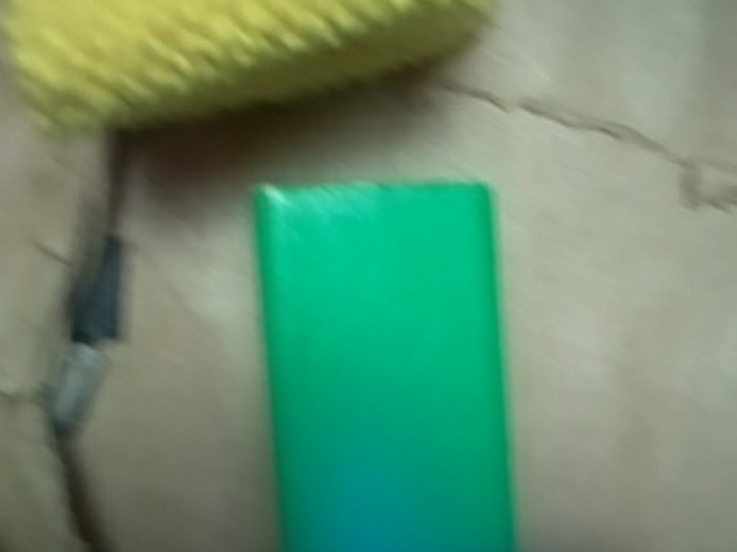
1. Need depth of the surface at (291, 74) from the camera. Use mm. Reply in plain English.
From the viewpoint of this photo, the surface at (291, 74) is 75 mm away.
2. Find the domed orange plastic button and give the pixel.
I can't see the domed orange plastic button here.
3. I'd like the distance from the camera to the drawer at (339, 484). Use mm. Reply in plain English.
I don't see any drawer in this image.
